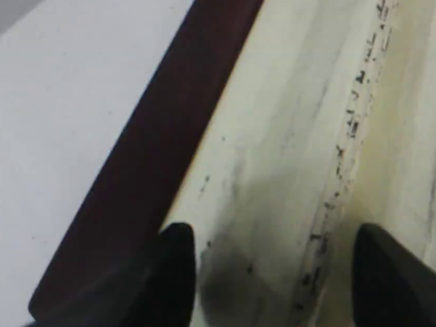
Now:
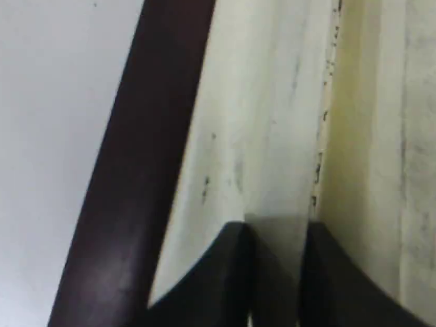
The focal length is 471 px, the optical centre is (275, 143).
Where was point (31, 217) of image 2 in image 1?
out of view
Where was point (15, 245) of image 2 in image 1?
out of view
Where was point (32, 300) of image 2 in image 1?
out of view
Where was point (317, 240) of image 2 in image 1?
on the gripper
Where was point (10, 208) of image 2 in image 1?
out of view
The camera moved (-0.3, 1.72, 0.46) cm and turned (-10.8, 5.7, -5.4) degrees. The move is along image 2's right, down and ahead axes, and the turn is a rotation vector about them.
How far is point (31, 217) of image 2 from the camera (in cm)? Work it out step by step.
In image 1: out of view, so can't triangulate
Depth ≈ 14.2 cm
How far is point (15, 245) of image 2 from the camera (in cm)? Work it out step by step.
In image 1: out of view, so can't triangulate
Depth ≈ 14.3 cm
